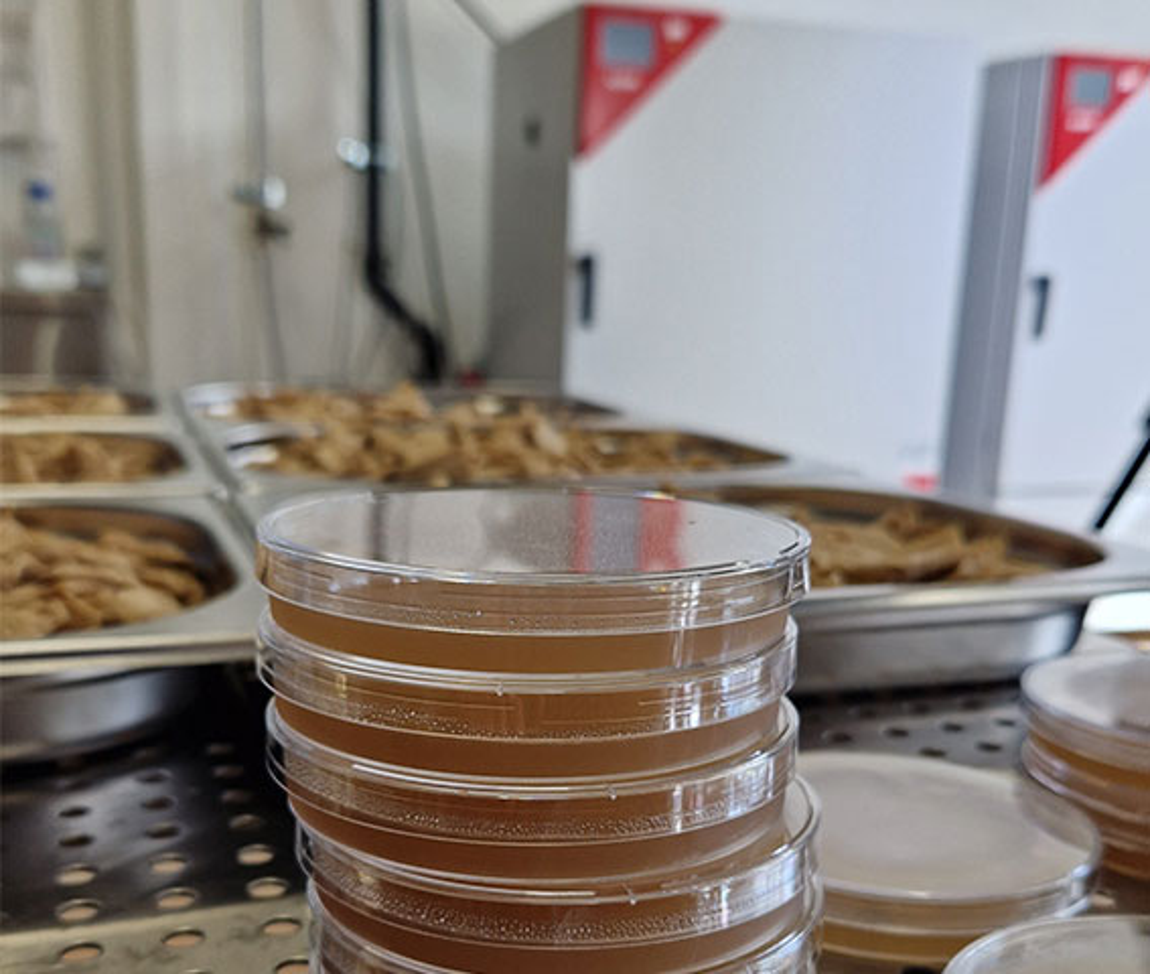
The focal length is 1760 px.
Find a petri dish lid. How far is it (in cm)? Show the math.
Pixel: (530, 559)
Opposite edges: (258, 554), (806, 567)
Span in the image = √((806 - 258)² + (567 - 554)²) = 548 px
Real span ≈ 9.4 cm
Depth = focal length × real span / span in the image = 1760 × 9.4 / 548 = 30.2 cm
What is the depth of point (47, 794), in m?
0.369
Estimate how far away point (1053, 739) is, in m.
0.359
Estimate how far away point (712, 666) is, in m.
0.297
